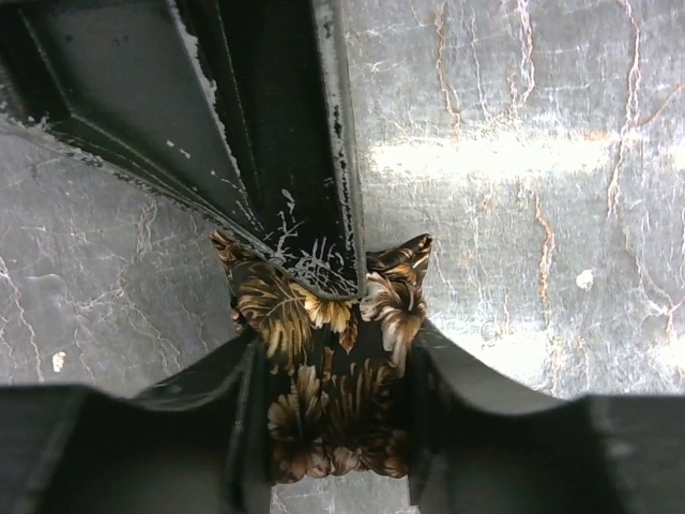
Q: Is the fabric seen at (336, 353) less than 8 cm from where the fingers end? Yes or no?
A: yes
